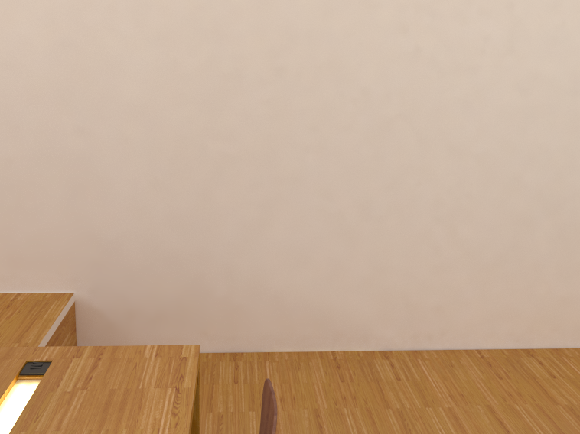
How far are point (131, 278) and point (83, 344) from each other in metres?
0.49

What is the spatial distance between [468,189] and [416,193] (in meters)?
0.31

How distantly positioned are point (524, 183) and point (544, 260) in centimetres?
50

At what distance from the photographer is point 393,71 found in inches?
145

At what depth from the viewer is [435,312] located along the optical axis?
4048mm

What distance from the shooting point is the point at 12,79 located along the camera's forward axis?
3558mm

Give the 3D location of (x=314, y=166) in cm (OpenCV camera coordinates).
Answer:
(14, -28, 379)

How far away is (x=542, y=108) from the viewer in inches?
150

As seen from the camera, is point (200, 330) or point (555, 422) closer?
point (555, 422)

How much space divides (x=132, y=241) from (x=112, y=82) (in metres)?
0.88

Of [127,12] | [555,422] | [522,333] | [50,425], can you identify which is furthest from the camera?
[522,333]

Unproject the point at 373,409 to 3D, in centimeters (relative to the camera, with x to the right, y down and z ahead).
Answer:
(42, 96, 339)

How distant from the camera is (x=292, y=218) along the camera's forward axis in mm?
3846

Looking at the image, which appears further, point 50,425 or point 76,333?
point 76,333

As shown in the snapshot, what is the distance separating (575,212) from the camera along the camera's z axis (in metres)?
3.97

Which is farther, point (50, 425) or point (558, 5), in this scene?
point (558, 5)

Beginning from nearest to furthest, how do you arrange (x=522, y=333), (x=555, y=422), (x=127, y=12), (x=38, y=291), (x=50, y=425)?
(x=50, y=425)
(x=555, y=422)
(x=127, y=12)
(x=38, y=291)
(x=522, y=333)

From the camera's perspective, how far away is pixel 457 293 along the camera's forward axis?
159 inches

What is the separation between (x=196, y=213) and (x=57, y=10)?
4.18 feet

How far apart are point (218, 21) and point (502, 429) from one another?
2.49 m

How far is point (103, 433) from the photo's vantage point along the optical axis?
2025 millimetres

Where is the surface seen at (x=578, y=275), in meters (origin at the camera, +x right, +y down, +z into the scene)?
(1.75, 0.35, 4.06)

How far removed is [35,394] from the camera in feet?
7.36
